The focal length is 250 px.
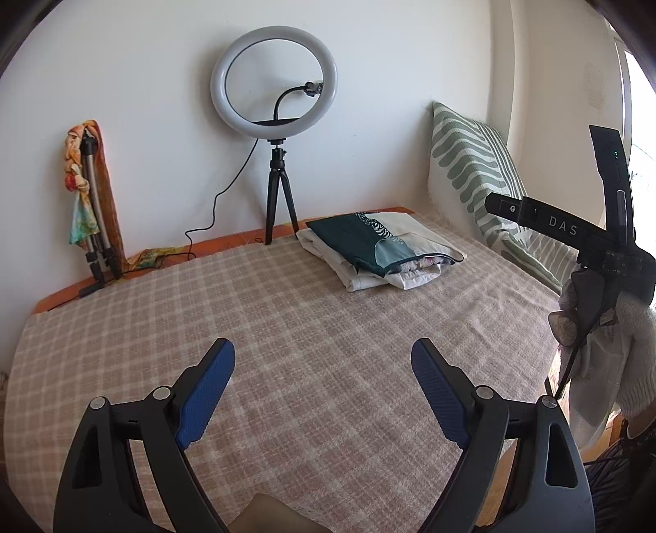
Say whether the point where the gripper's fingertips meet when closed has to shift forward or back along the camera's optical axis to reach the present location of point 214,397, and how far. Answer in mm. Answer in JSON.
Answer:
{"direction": "back", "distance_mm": 47}

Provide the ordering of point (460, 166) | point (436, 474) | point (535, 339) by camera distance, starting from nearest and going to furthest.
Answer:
point (436, 474), point (535, 339), point (460, 166)

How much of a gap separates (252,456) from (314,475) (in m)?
0.06

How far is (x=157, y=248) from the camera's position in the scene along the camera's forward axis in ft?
1.57

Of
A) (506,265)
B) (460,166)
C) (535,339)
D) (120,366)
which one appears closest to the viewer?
(120,366)

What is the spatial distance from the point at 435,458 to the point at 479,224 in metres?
0.72

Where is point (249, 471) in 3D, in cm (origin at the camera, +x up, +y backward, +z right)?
(-19.2, -17.8, -7.0)

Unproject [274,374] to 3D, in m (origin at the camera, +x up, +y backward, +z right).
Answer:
(-0.122, -0.279, -0.058)

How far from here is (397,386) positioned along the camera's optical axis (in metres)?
0.27

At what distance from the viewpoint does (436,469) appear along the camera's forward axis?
0.18m

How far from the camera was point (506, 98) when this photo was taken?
2.434 ft

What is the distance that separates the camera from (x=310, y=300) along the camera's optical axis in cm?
39.4

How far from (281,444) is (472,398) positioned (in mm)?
215

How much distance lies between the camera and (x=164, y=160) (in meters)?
0.41

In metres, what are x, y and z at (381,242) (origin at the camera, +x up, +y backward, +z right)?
(0.055, -0.467, 0.111)

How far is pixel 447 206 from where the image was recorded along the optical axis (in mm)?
758

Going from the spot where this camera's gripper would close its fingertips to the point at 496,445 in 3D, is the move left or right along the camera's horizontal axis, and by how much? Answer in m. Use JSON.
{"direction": "right", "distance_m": 0.047}

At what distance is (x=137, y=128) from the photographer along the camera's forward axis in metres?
0.33

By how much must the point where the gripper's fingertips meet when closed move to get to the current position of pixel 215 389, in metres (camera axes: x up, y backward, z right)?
(-0.012, 0.045, -0.042)

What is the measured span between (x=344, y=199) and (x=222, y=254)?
39.8 centimetres

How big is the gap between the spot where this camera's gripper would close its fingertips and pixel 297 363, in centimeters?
18.6

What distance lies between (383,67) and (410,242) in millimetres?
526

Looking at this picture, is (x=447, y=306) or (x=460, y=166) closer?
(x=447, y=306)

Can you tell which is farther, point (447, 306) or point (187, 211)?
point (187, 211)

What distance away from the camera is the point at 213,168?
47.6 cm

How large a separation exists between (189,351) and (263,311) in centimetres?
12.5

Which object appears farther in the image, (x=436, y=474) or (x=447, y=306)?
(x=447, y=306)
